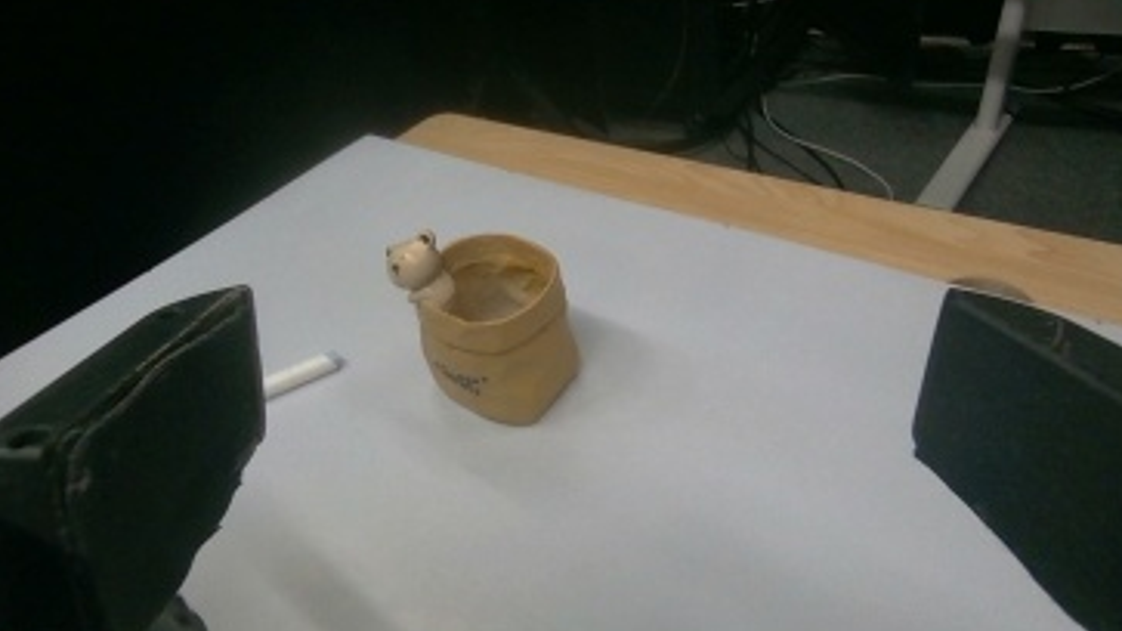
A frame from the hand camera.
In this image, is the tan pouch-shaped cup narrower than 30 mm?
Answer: No.
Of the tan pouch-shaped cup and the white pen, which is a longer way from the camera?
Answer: The white pen.
